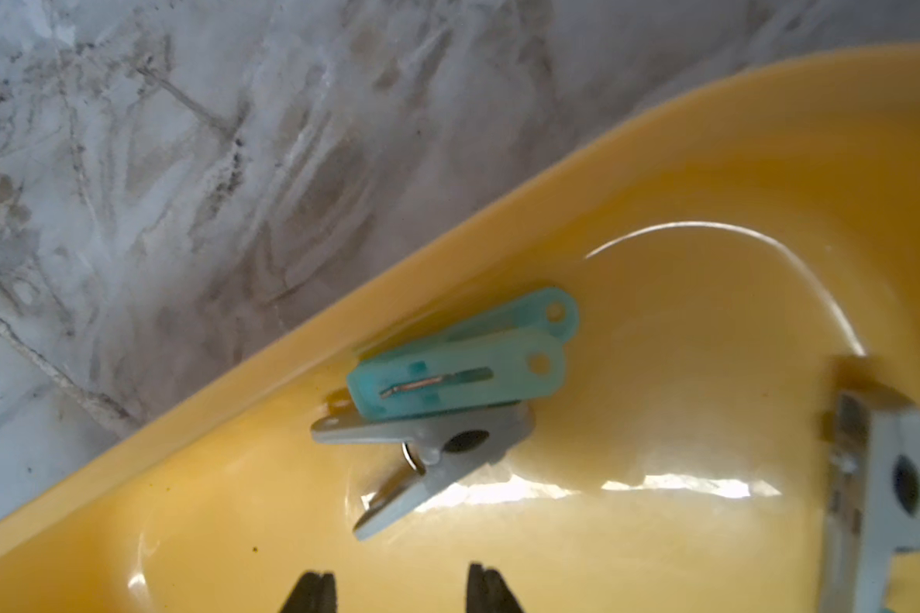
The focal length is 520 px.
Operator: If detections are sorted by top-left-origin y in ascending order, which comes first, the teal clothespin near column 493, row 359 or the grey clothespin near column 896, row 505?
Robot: the teal clothespin
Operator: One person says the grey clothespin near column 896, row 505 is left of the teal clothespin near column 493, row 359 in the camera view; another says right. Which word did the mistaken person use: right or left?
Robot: left
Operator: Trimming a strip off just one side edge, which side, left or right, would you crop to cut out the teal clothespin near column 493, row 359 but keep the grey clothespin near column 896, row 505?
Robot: left
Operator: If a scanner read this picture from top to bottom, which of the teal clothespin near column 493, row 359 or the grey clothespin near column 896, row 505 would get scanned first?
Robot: the teal clothespin
